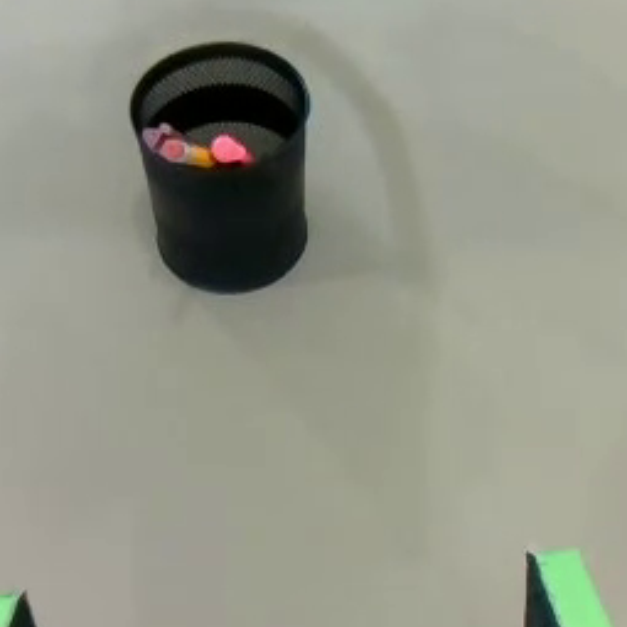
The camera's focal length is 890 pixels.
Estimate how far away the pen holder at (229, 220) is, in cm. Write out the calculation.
Real size: about 12.4 cm
Edge pixels: (220, 45), (220, 291)
Size in the image = 291 - 45 = 246 px
Depth = focal length * real size / size in the image = 890 * 12.4 / 246 = 44.9 cm
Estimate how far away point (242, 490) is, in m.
0.41
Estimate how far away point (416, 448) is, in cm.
41.9
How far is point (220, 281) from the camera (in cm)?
45.3
